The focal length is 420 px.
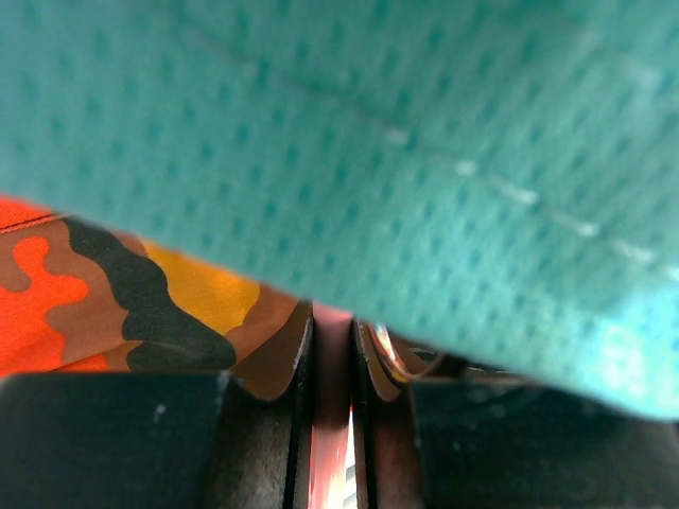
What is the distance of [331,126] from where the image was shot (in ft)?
0.16

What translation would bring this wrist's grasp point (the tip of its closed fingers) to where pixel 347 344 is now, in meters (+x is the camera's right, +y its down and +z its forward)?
(0.005, 0.006, -0.035)

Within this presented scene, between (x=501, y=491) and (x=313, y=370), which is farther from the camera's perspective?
(x=313, y=370)

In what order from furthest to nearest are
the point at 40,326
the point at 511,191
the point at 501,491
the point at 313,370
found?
the point at 40,326 → the point at 313,370 → the point at 511,191 → the point at 501,491

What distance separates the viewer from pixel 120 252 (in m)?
0.14

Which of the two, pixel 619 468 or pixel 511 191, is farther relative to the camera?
pixel 511 191

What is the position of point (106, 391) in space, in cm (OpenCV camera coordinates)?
(-1.9, 1.1, 3.4)

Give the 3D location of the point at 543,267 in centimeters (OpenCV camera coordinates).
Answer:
(2.6, 0.1, 5.4)

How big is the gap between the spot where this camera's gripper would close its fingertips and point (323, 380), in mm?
40

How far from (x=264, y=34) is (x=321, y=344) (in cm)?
8.3

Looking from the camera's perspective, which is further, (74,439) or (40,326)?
(40,326)

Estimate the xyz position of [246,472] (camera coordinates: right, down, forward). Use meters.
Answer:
(-0.012, 0.027, 0.051)

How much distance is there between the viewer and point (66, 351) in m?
0.14

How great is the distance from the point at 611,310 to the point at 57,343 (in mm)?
158

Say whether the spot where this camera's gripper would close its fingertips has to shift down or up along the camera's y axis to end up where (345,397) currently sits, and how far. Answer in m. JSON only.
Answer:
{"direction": "down", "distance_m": 0.021}

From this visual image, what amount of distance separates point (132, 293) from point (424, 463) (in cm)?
13.5

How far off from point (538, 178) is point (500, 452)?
33mm

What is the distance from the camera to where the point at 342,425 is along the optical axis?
0.12 meters

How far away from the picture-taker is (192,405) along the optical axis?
3.4 cm

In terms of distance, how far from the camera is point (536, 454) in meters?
0.03

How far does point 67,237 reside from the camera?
134 millimetres

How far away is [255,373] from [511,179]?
2.28 inches

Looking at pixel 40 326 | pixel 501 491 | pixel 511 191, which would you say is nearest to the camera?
pixel 501 491

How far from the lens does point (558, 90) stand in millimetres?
46

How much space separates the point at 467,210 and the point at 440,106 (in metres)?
0.01

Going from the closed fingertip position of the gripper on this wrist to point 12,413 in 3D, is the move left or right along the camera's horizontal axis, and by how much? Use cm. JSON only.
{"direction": "left", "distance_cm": 2.3}

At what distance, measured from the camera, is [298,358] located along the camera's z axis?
9.0cm
